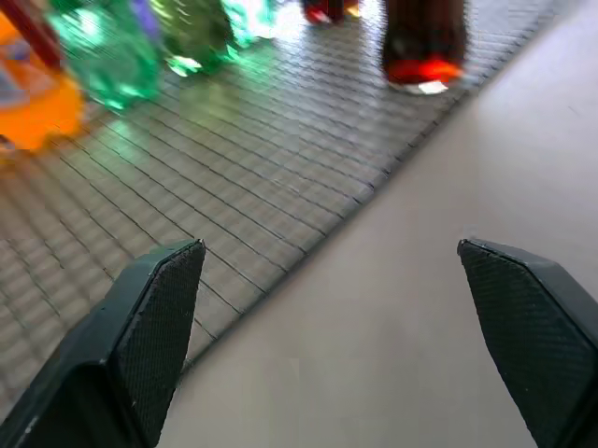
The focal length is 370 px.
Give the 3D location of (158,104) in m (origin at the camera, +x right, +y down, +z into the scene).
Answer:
(-0.104, -0.090, 0.270)

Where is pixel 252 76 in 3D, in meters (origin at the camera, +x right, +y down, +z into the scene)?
(-0.036, -0.115, 0.281)

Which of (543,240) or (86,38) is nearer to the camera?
(543,240)

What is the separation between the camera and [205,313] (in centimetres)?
14.7

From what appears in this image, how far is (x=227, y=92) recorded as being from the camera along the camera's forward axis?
26.9 centimetres

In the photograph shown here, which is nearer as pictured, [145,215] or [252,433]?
[252,433]

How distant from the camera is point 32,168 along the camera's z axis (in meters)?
0.237

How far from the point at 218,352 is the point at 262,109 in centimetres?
16.8

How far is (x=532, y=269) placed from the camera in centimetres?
7.3

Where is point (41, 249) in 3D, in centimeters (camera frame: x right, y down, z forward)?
(-13.2, 1.2, 18.6)

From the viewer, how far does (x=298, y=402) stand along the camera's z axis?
0.120m

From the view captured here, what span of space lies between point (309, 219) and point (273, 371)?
0.071 metres

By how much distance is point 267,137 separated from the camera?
22.5cm

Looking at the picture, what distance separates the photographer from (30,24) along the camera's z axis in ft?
0.685

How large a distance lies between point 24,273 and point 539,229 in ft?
0.772

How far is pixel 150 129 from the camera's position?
0.819 feet

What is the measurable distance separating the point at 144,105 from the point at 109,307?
0.804 feet

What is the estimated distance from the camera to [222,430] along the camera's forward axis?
117mm

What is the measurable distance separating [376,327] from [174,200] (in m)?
0.125

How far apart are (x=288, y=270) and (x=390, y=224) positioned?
5.0 cm

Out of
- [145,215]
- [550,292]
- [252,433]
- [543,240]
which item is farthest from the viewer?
[145,215]

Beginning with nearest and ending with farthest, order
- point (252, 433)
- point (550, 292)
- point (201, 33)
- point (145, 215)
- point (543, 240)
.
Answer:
point (550, 292)
point (252, 433)
point (543, 240)
point (145, 215)
point (201, 33)

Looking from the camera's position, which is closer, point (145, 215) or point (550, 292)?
point (550, 292)
